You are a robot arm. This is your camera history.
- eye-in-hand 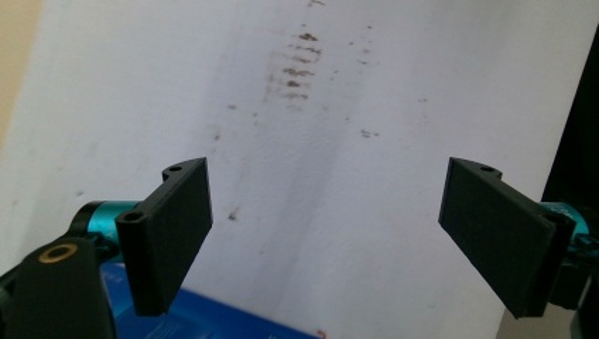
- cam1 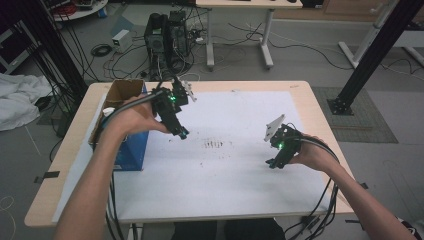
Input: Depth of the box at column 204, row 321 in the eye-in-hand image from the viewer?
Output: Approximately 26.9 centimeters
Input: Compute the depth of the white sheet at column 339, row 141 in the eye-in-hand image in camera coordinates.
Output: Approximately 28.1 centimeters
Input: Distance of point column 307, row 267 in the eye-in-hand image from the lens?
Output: Approximately 28.6 centimeters
